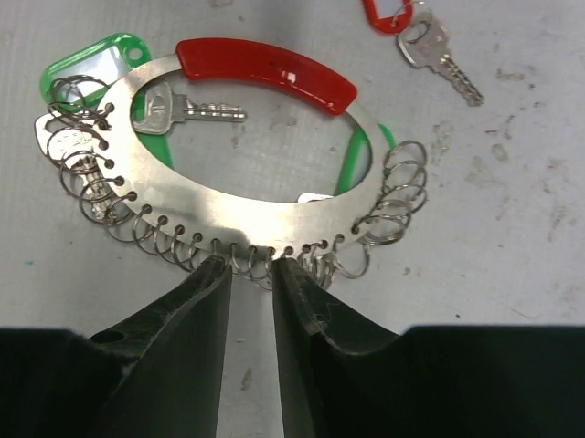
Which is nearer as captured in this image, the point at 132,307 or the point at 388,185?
the point at 132,307

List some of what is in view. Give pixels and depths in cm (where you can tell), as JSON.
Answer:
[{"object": "keyring", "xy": [239, 224]}, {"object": "green tag", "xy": [88, 68], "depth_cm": 16.4}, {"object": "red tag", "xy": [385, 27], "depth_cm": 19.1}]

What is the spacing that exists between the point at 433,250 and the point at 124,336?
16.4 centimetres

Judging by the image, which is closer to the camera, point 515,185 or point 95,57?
point 95,57

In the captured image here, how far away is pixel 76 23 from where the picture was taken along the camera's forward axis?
0.535ft

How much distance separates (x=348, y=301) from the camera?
0.193 meters

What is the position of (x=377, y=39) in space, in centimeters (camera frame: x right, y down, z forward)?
(4.0, -8.5, 19.2)

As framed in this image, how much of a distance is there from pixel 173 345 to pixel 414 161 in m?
0.161

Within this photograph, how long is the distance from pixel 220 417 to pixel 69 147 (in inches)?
5.51

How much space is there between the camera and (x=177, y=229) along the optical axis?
17.1 cm

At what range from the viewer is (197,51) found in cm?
16.6

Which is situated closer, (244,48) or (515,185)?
(244,48)

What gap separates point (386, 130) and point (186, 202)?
0.327 ft

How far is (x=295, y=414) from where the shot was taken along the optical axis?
0.083 m

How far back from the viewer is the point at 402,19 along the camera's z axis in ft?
0.633

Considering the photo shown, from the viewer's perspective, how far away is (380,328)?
8.3 cm

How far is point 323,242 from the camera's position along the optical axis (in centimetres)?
18.7

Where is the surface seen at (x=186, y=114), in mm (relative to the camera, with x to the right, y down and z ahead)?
(-48, -47, 174)
